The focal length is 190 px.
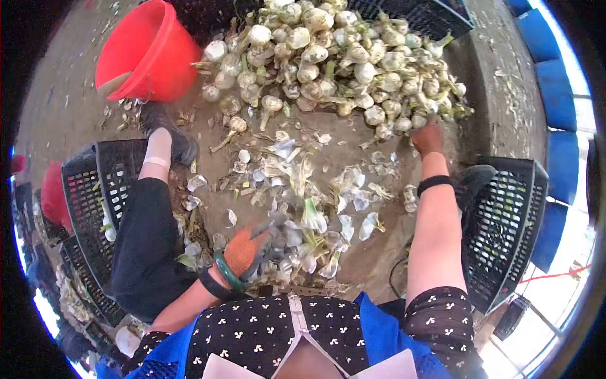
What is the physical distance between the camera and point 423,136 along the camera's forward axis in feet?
1.212

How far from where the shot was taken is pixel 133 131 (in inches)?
16.94

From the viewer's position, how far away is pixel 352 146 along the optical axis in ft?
1.581

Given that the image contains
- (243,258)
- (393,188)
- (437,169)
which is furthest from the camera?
(393,188)

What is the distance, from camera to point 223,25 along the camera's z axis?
0.382 m

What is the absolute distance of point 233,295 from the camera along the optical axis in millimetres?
265

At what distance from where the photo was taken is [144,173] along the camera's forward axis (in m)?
0.306

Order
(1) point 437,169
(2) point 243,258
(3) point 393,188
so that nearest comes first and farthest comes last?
(2) point 243,258 < (1) point 437,169 < (3) point 393,188

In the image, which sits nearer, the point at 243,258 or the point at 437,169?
the point at 243,258

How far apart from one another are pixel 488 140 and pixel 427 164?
0.392m

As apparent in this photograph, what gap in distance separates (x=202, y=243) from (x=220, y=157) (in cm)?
26.0

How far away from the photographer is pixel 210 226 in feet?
1.609

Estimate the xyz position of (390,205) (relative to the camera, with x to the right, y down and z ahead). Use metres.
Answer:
(0.244, 0.067, 0.523)

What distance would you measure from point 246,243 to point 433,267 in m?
0.276

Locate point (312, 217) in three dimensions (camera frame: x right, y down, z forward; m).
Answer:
(0.015, 0.085, 0.468)

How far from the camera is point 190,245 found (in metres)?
0.472

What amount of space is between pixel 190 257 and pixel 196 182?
9.19 inches

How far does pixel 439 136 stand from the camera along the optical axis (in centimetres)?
36.8

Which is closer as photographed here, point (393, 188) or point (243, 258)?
point (243, 258)

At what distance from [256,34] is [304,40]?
89 mm

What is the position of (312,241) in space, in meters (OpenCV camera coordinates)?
(0.015, 0.149, 0.475)

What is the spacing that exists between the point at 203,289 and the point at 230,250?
3.14 inches
